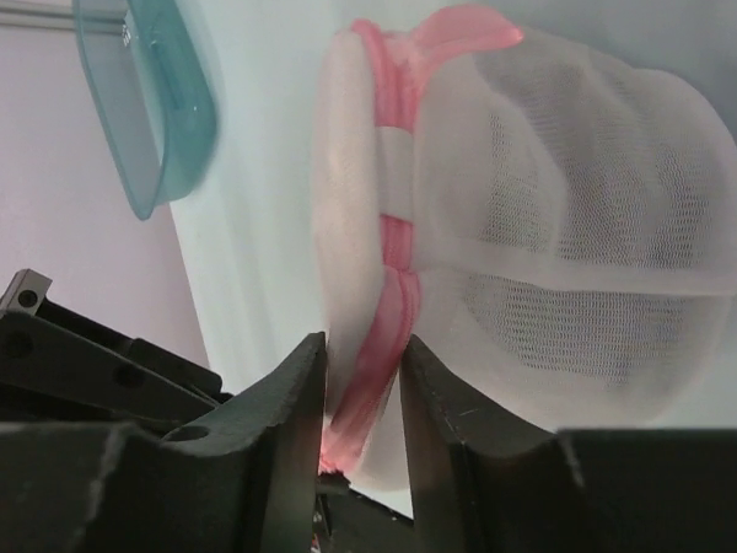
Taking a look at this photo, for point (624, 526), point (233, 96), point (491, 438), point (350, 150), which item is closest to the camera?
point (624, 526)

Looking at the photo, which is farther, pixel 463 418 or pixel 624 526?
pixel 463 418

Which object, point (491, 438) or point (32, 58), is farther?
point (32, 58)

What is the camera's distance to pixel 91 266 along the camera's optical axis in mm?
793

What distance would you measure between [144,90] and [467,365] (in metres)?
0.773

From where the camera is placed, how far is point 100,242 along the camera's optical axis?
31.59 inches

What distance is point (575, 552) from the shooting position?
3.2cm

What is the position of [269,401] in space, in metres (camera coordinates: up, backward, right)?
(-0.023, -0.090, -0.019)

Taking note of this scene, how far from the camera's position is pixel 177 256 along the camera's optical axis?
0.875 meters

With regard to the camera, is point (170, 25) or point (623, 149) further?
point (170, 25)

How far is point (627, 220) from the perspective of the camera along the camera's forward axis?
0.181 m

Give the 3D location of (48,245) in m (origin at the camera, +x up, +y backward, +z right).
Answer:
(0.050, -0.759, -0.511)

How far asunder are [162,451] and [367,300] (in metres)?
0.090

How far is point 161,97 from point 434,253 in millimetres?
658

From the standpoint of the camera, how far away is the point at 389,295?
13.0 cm

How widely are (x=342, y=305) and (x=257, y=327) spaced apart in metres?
0.530

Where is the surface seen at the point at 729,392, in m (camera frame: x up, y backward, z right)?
(-0.053, -0.218, 0.166)

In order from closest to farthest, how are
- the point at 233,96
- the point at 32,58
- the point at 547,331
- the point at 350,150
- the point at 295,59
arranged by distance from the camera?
the point at 350,150 → the point at 547,331 → the point at 295,59 → the point at 233,96 → the point at 32,58

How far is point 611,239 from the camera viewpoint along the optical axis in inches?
7.04

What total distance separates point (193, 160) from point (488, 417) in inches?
25.13

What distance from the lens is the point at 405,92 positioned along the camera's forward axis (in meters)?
0.139

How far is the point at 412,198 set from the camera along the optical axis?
142 mm

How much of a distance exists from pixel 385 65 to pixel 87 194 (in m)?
0.816
